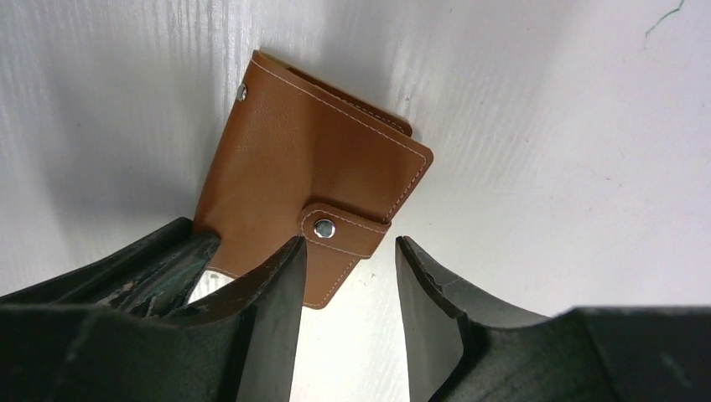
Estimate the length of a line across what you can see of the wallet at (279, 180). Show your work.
Real size ~ 8.0 cm
Opposite edges: (216, 151), (386, 230)
Size in pixels = sqrt((386 - 216)**2 + (230 - 151)**2) = 187 px
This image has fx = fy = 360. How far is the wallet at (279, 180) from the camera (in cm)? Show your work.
Distance = focal length * real size / size in pixels = 360 * 8.0 / 187 = 15.4 cm
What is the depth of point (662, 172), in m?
0.18
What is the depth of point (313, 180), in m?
0.15
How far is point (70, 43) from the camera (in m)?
0.13
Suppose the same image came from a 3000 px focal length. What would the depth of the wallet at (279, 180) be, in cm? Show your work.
Distance = focal length * real size / size in pixels = 3000 * 8.0 / 187 = 128.3 cm
